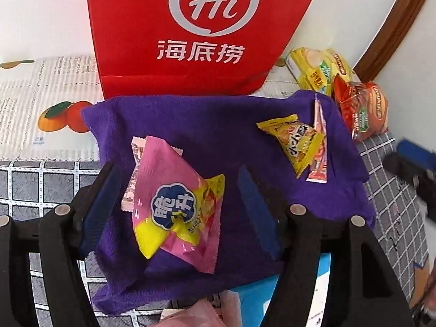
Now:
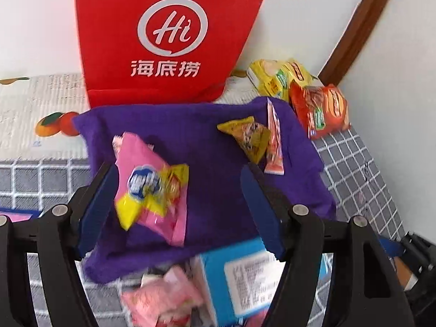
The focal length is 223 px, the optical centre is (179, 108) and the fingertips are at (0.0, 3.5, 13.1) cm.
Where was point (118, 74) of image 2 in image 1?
[140, 57]
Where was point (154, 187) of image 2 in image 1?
[186, 210]
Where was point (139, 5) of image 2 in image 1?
out of view
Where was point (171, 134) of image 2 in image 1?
[203, 133]
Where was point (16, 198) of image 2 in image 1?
[14, 206]
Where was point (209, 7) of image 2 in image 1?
out of view
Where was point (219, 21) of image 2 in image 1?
out of view
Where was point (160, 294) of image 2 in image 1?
out of view
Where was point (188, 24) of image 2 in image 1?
out of view
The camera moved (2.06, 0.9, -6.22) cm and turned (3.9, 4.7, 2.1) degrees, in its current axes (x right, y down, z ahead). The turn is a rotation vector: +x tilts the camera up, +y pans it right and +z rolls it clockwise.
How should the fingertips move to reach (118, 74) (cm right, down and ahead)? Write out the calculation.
Same point in image 1: (140, 57)
Lens distortion: small
Corrected for the turn = (140, 57) rotated by (-3.9, -4.7, -2.1) degrees = (120, 74)
Parallax in x = 120 - 118 = 2 px, too small to triangulate
Depth ≈ 29.2 cm
Right of the camera ≈ -8.2 cm
Down from the camera ≈ -4.6 cm
Offset = (right, down, depth) - fingertips = (-8.2, -4.6, 29.2) - (0.0, 3.5, 13.1) = (-8.2, -8.1, 16.1) cm
If I closed now, would that point be between the fingertips? no
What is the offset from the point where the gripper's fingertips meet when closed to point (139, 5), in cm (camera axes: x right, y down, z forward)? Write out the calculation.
Same point in image 1: out of view, so can't triangulate
Depth ≈ 21.7 cm
Right of the camera ≈ -4.3 cm
Down from the camera ≈ -11.0 cm
Offset = (right, down, depth) - fingertips = (-4.3, -11.0, 21.7) - (0.0, 3.5, 13.1) = (-4.3, -14.5, 8.6) cm
If I closed now, would that point be between the fingertips? no
